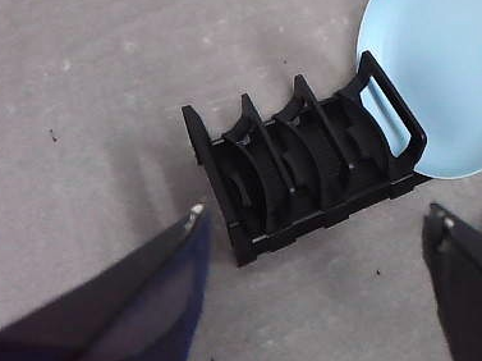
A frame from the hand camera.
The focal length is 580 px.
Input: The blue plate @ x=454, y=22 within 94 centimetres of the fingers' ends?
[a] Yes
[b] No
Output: a
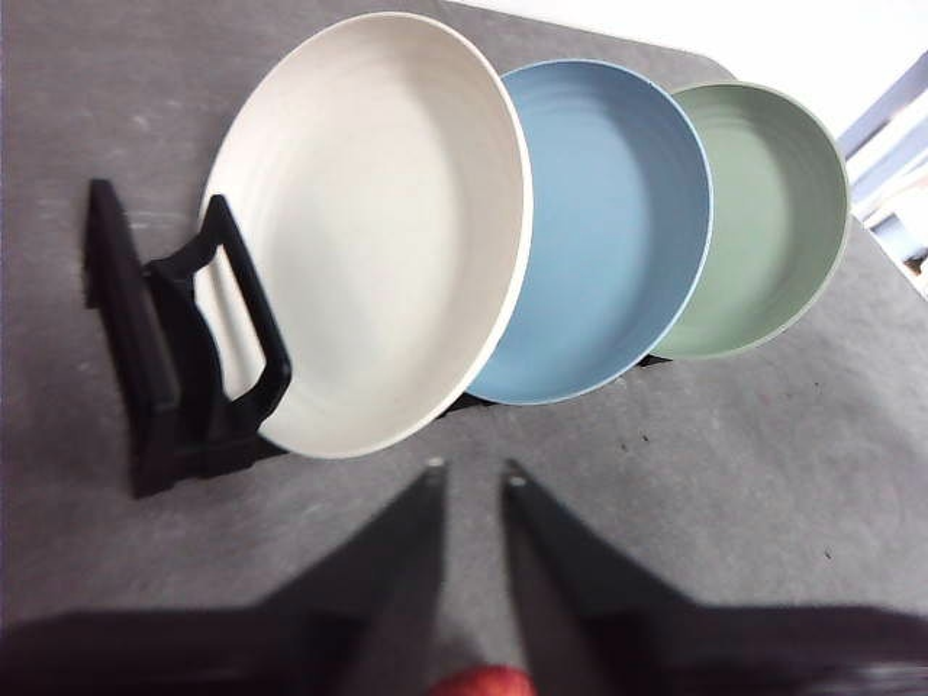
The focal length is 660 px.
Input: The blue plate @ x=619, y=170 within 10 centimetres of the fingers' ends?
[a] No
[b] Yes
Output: a
